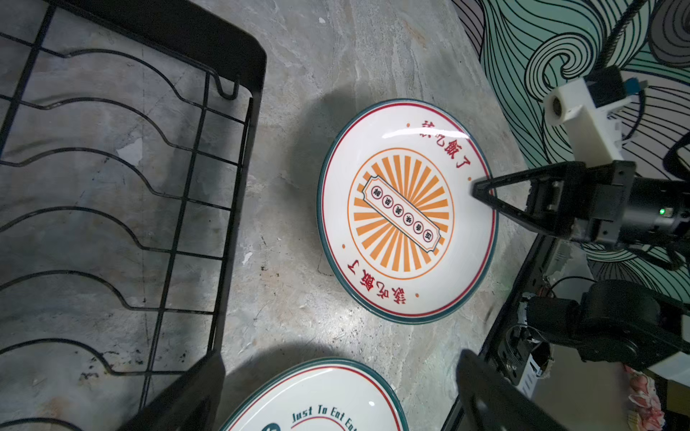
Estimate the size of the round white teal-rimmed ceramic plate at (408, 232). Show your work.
Real span ≈ 19.3 cm
Edge pixels: (388, 101), (424, 322)
Span in pixels = √((424 - 388)² + (322 - 101)²) = 224 px
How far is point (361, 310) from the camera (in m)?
0.255
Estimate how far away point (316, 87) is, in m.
0.270
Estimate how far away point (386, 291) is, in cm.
22.2
